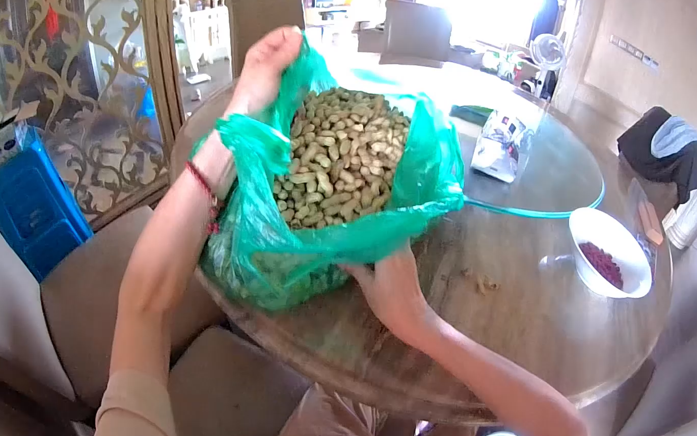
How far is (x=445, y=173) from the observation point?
1.372ft

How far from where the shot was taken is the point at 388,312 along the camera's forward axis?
0.306 meters

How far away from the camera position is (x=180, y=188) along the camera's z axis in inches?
10.52

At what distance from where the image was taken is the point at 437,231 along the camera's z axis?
0.487 meters

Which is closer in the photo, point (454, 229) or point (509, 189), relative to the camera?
point (454, 229)

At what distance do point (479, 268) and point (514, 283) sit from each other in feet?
0.201

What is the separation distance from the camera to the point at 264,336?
1.170 ft

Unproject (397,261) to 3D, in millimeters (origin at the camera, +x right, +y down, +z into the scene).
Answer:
(51, 45, 320)

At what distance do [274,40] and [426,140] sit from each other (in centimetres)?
25.2

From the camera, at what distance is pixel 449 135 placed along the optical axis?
1.484ft

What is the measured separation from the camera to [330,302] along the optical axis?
1.238 feet

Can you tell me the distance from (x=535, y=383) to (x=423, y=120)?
0.375 meters

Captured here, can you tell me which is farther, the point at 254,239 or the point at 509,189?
the point at 509,189

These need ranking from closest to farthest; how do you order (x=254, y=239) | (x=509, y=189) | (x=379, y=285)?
(x=254, y=239) < (x=379, y=285) < (x=509, y=189)

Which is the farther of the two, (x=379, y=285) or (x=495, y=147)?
(x=495, y=147)

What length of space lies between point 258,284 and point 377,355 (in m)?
0.156

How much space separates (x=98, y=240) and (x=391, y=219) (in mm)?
1127

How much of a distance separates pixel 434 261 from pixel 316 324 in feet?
0.636

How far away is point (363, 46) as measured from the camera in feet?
8.770

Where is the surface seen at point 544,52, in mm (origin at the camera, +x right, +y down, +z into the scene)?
(1501, -1263, 1801)

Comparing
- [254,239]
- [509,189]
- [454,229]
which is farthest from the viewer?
[509,189]

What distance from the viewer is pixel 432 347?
0.285 meters

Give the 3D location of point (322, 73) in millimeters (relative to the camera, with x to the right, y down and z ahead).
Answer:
(-28, -153, 308)
